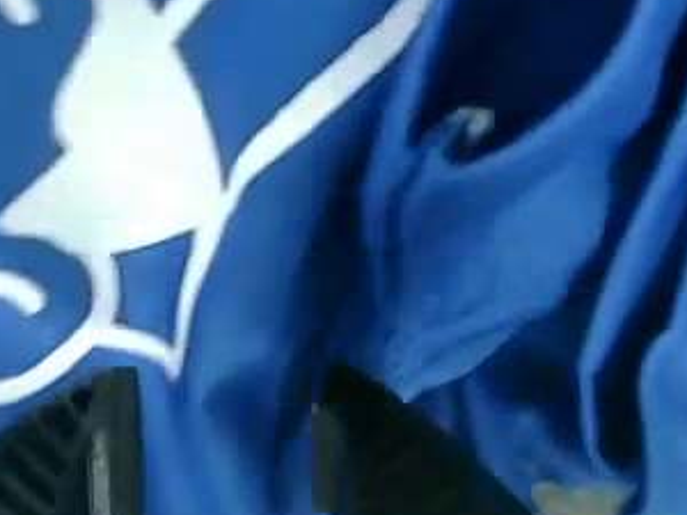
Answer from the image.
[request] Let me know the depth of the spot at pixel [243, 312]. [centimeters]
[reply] around 13.0cm
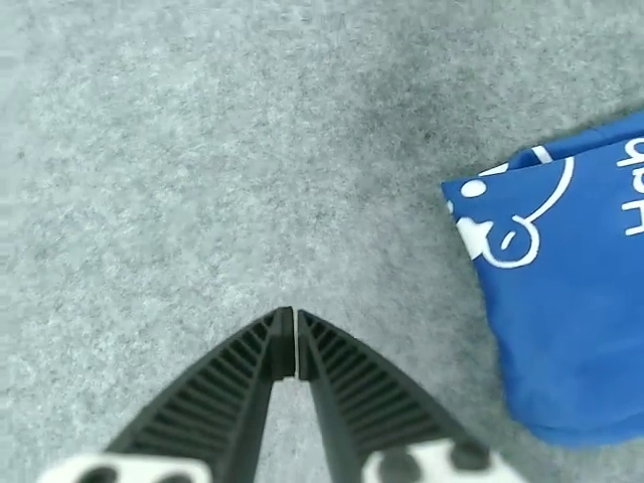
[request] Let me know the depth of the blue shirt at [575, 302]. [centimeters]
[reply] around 23.4cm
